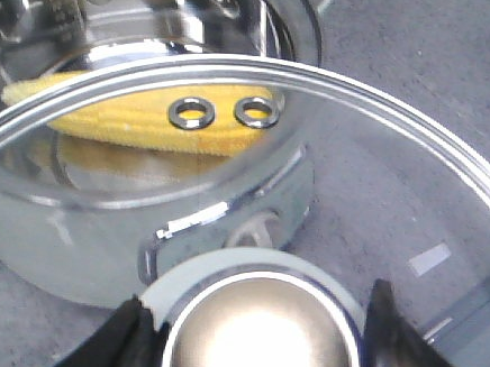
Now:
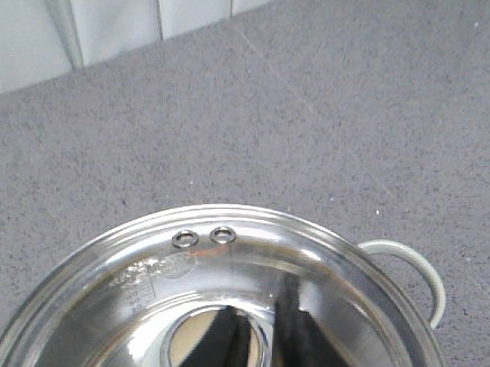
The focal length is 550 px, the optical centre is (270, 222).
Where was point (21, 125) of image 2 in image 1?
out of view
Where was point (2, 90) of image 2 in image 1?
out of view
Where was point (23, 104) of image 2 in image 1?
out of view
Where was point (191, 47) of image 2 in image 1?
out of view
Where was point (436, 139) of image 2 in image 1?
out of view
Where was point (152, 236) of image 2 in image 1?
out of view
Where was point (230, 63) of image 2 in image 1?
out of view
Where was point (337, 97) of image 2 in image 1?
out of view
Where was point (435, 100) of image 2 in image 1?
out of view
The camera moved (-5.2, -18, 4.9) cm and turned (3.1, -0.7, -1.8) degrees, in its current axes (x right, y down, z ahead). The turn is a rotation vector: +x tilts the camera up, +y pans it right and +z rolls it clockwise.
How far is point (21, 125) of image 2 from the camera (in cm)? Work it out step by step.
Same point in image 1: out of view, so can't triangulate
Estimated depth: about 56.5 cm
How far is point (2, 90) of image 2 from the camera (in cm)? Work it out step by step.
Same point in image 1: out of view, so can't triangulate
Estimated depth: about 57.6 cm
